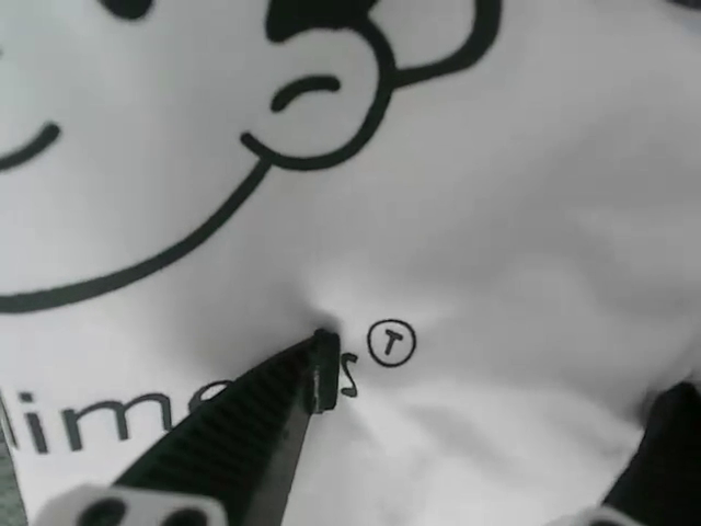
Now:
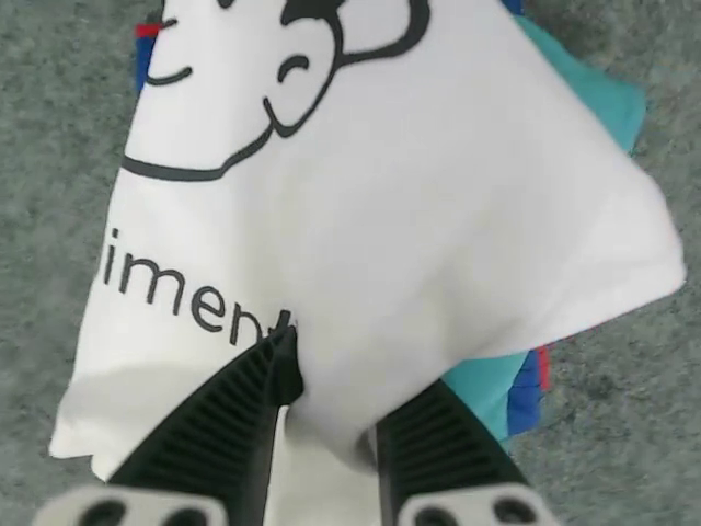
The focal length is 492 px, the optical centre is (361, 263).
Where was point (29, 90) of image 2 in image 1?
out of view
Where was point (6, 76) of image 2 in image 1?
out of view
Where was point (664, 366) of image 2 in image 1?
out of view
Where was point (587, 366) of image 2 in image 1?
out of view
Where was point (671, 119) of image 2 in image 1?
out of view
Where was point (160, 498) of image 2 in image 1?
on the gripper
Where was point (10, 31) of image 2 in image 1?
out of view
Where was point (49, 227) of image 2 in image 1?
out of view
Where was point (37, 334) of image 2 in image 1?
out of view
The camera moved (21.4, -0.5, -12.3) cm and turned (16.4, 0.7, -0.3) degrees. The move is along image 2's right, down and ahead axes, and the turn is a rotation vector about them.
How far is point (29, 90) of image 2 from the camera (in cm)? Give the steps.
Match in image 1: out of view, so can't triangulate
Depth ≈ 20.4 cm
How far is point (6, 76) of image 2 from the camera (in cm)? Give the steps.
Match in image 1: out of view, so can't triangulate
Depth ≈ 20.2 cm
